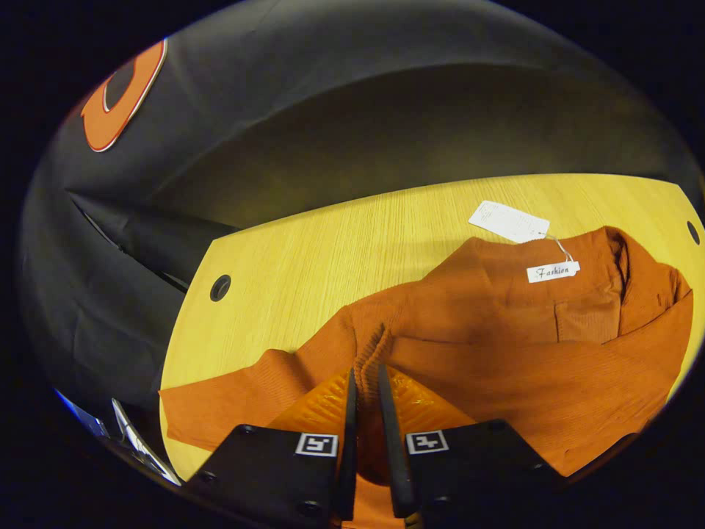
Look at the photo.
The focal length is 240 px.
**How far away from the viewer does the cuff located at (371, 348) sit?**
approx. 6.3 inches

**What depth would a depth sensor at the camera report for the neck label located at (553, 272)?**
approx. 5.8 inches

**What's the camera's distance to the tabletop located at (305, 264)?**
approx. 11.3 inches

**For this image, determine the depth of the spot at pixel (503, 234).**
approx. 7.8 inches

**Measure how far the tabletop located at (305, 264) and the cuff located at (371, 348) are from each other.**
approx. 6.3 inches

**closer to camera: the spot at pixel (214, 159) or the paper tag located at (510, 220)?**
the paper tag located at (510, 220)

**Tell me by how much the spot at pixel (177, 205) is farther from the camera than the garment located at (510, 346).**
approx. 6.5 inches

**Between the garment located at (510, 346) and the neck label located at (553, 272), what's the distance?**
approx. 3.3 inches

